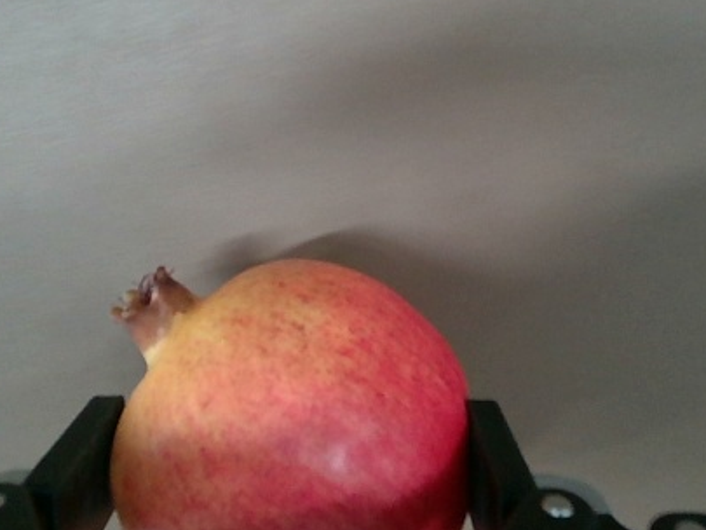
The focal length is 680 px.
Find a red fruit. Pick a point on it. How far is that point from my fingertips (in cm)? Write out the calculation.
Where the fingertips would meet: at (299, 424), depth ≈ 16.4 cm
Red fruit: at (288, 455), depth ≈ 12.0 cm
Ahead = object depth - fingertip depth = 12.0 - 16.4 = -4.4 cm
Right of the fingertips ≈ 0.1 cm
Down from the fingertips ≈ -1.0 cm
Distance = √(ahead² + right² + down²) = √((-4.4)² + 0.1² + (-1.0)²) = 4.5 cm
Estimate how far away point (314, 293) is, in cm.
14.1
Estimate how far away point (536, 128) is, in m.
0.169
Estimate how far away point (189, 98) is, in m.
0.174
